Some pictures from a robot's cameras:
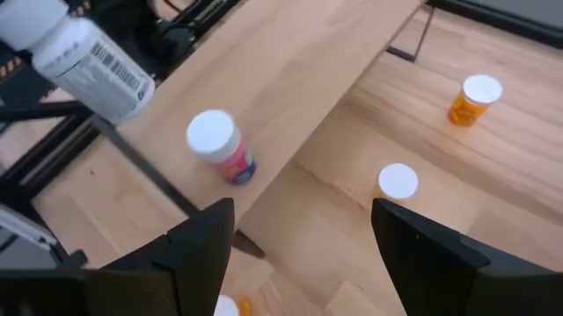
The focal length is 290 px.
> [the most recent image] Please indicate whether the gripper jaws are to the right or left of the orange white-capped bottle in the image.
Left
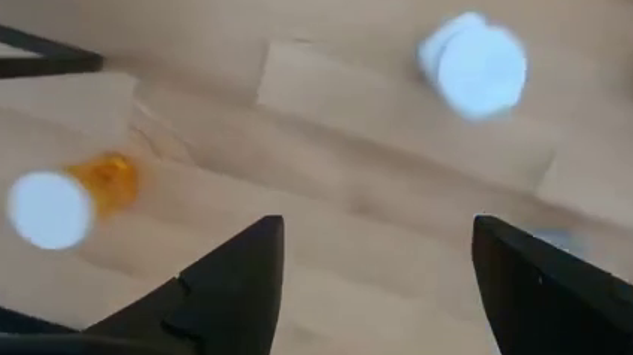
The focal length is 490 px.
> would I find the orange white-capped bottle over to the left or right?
Left
